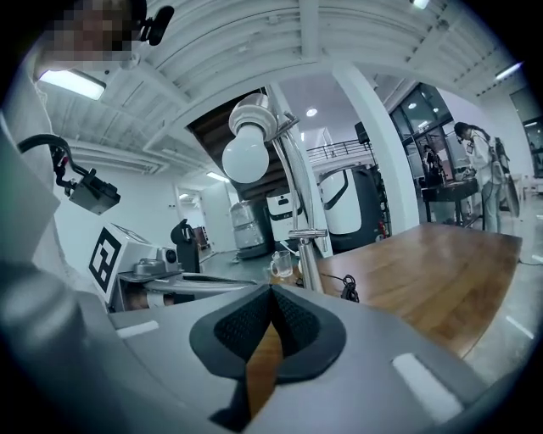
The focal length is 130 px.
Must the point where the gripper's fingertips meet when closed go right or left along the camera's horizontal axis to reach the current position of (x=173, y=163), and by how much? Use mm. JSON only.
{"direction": "left", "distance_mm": 1987}

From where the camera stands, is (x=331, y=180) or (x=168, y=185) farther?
(x=168, y=185)

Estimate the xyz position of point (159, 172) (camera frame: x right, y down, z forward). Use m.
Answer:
(-2.365, -0.992, 2.101)

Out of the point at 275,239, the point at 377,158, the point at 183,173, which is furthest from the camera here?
the point at 183,173

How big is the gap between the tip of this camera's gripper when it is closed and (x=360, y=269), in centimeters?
46.2

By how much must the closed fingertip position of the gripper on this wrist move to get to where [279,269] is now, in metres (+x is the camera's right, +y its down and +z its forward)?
(0.039, 0.160, 0.420)

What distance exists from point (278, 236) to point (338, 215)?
37.04 inches

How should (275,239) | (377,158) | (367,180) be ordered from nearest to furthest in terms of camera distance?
1. (377,158)
2. (367,180)
3. (275,239)

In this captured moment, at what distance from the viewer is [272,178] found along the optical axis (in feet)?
8.706

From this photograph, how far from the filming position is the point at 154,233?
1.833 m

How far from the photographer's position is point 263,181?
2716 mm

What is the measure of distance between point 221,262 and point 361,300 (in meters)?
2.605

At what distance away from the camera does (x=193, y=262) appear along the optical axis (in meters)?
0.636

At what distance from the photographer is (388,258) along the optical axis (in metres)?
0.384

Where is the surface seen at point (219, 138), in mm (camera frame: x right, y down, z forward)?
(-878, -1347, 1837)

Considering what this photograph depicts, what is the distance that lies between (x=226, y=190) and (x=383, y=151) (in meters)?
3.199

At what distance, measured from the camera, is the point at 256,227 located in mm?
2199

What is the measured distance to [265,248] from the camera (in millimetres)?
2165

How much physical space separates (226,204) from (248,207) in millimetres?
1212

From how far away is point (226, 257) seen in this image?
270.2 centimetres

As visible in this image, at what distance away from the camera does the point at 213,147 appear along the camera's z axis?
1.938 metres

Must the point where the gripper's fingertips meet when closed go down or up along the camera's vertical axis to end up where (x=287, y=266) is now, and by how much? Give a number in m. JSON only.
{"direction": "down", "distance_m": 0.150}

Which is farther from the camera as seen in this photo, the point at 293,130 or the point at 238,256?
the point at 238,256

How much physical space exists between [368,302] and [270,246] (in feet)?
6.697

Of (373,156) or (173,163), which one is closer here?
(373,156)

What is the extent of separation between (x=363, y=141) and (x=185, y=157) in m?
3.061

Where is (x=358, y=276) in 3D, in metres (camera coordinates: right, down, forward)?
(0.292, 0.194, 0.364)
